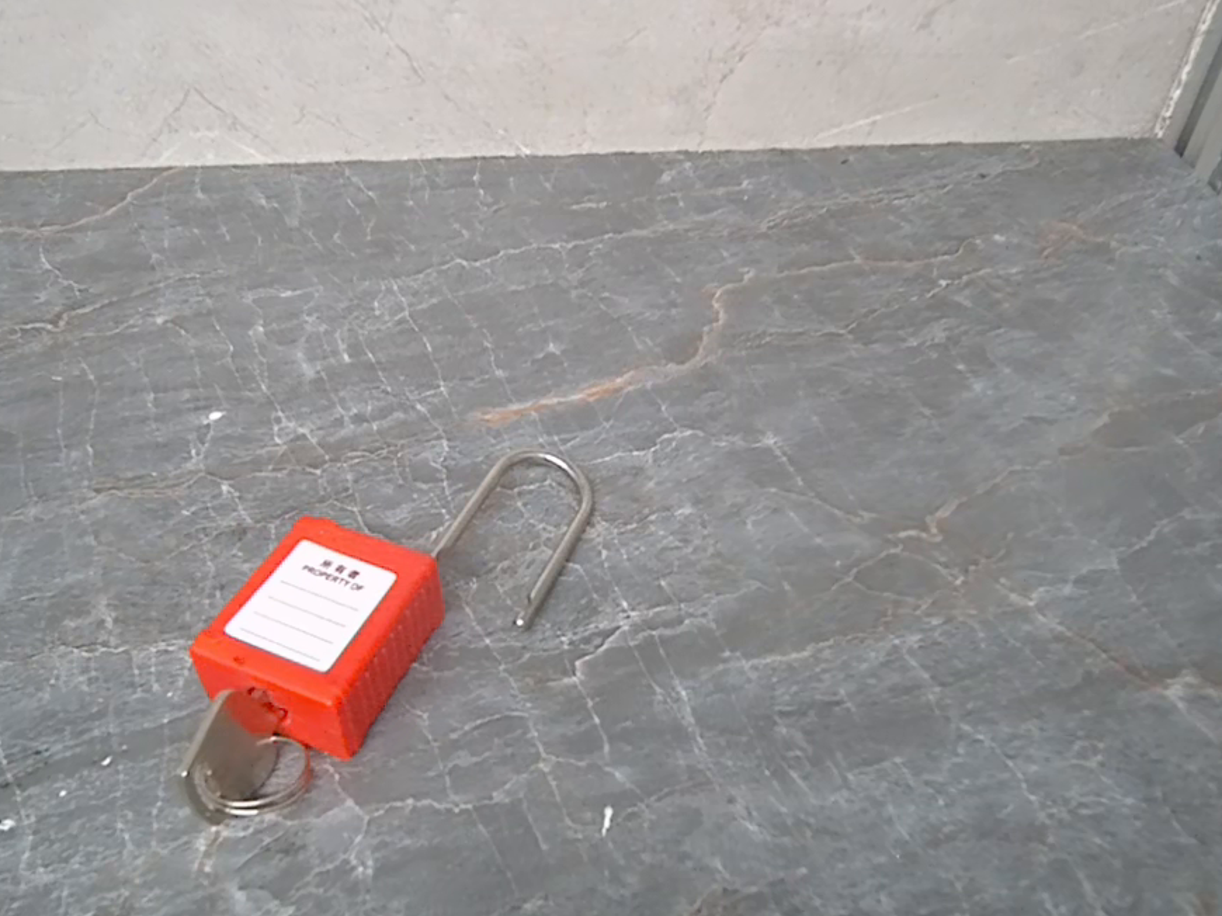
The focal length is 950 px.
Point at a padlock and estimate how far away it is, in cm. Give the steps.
Position in the image: (329, 621)
Opposite edges: (299, 519), (409, 666)
Apparent size = sqrt((409 - 299)**2 + (666 - 519)**2) = 184 px
Physical size ~ 4.5 cm
Distance from the camera = focal length * physical size / apparent size = 950 * 4.5 / 184 = 23.2 cm
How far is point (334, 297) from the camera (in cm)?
33.6
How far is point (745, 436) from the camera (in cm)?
28.6
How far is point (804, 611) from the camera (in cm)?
24.2
